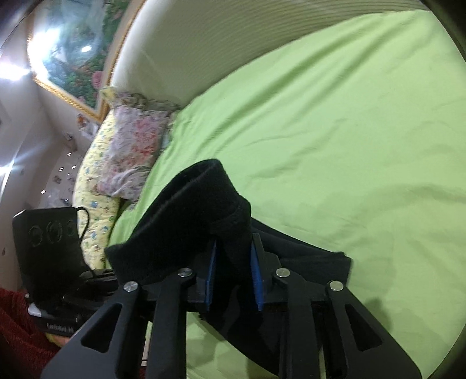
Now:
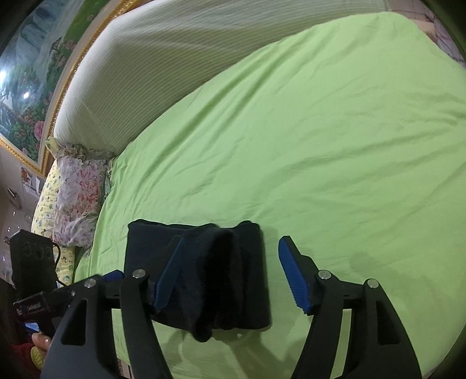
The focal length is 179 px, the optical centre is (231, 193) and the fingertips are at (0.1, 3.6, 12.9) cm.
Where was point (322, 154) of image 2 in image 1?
[450, 188]
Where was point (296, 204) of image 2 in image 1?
[406, 248]
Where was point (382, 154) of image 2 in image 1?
out of view
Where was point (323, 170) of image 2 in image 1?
[447, 210]
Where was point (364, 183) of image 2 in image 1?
out of view
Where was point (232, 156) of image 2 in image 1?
[329, 141]
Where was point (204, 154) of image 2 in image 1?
[289, 127]
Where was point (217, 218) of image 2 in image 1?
[296, 224]
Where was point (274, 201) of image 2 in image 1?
[378, 231]
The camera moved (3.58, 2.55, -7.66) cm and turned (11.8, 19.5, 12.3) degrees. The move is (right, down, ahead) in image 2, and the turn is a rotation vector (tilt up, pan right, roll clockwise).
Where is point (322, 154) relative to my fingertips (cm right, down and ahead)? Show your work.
In image 1: (450, 188)
Lens distortion: too large to triangulate
Estimated depth ≈ 20.9 cm
Right of the camera ≈ 12.0 cm
Down from the camera ≈ -5.0 cm
From the fingertips = (right, down, depth) - fingertips = (12.0, -5.0, 20.9) - (0.1, 3.6, 12.9) = (11.9, -8.6, 8.0) cm
Between the fingers? no
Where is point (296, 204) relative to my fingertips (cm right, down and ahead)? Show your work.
In image 1: (406, 248)
Lens distortion: large, but it mostly cancels out here
Corrected for the turn = (406, 248) rotated by (-11.8, -19.5, -12.3) degrees = (329, 246)
Parallax in y = 246 - 204 = 42 px
Pixels from centre = 246 - 193 = 53 px
Depth = (focal length × move down - pixels from centre × move ahead) / parallax = (179 × 2.55 - 53 × (-7.66)) / 42 = (456.45 - (-405.98)) / 42 = 862.43 / 42 = 20.5 cm
Right of the camera ≈ 7.9 cm
Down from the camera ≈ 1.3 cm
From the fingertips = (right, down, depth) - fingertips = (7.9, 1.3, 20.5) - (0.1, 3.6, 12.9) = (7.8, -2.3, 7.6) cm
Between the fingers? no
